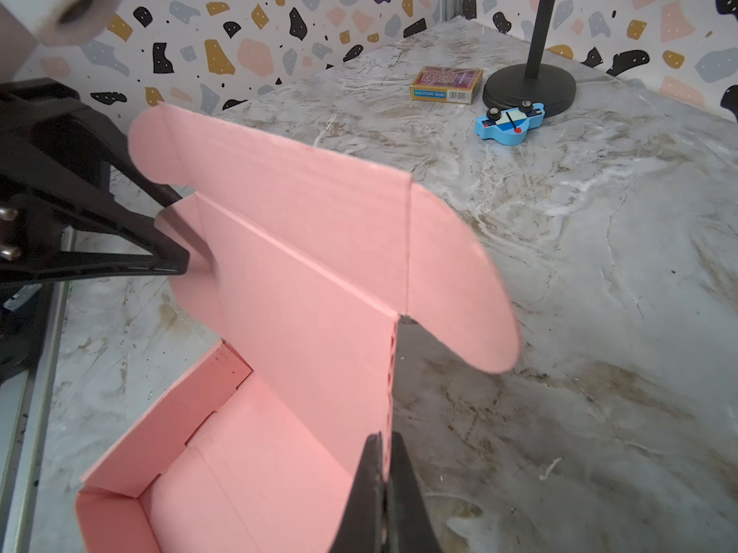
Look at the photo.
Q1. Say the depth of the spot at (169, 361).
A1. 271 millimetres

Q2. how far between the spot at (260, 201) and the spot at (169, 361)
A2. 216 millimetres

Q3. Which of these two is further from the camera: the spot at (260, 201), the spot at (26, 237)?
A3. The spot at (26, 237)

Q4. Which one is closer to the lens, the spot at (527, 206) or the spot at (421, 281), in this image?
A4. The spot at (421, 281)

Q5. How much distance separates the camera from the spot at (513, 119)?
A5. 351 millimetres

